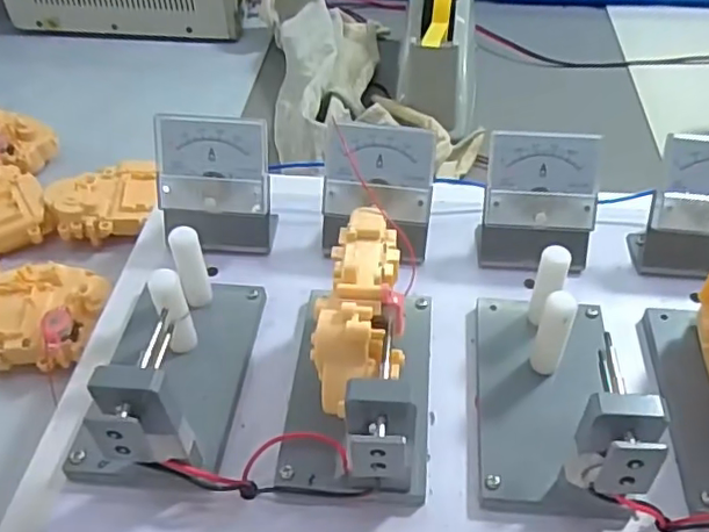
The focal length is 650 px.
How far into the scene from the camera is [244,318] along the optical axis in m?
0.369

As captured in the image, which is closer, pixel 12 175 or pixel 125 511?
pixel 125 511

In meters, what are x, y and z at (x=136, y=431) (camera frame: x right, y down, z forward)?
(-0.082, 0.062, 0.249)

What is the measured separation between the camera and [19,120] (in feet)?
1.931

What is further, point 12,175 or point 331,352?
point 12,175

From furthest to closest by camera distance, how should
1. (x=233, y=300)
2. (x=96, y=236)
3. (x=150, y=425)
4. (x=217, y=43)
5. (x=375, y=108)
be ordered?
1. (x=217, y=43)
2. (x=375, y=108)
3. (x=96, y=236)
4. (x=233, y=300)
5. (x=150, y=425)

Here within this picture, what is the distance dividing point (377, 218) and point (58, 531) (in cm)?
19.9

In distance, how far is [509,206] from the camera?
0.385m

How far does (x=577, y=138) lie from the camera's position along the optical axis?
1.216ft

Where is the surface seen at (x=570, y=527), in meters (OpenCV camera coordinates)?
(0.096, 0.116, 0.284)

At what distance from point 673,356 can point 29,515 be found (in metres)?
0.322

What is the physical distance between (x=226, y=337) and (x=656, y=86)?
0.551 metres

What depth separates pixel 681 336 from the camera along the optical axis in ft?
1.135

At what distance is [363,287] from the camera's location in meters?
0.281

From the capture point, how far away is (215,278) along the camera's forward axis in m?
0.396

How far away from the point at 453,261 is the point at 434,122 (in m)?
0.192

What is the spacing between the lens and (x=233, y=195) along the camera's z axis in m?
0.394

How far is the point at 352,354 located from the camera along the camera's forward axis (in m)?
0.268

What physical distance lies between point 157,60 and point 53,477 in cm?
56.3

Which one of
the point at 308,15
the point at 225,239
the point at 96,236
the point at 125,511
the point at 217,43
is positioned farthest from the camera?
the point at 217,43

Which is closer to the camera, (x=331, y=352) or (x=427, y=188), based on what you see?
(x=331, y=352)

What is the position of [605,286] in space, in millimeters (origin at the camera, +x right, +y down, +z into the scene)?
(152, 12, 386)

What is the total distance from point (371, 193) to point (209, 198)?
0.315 feet
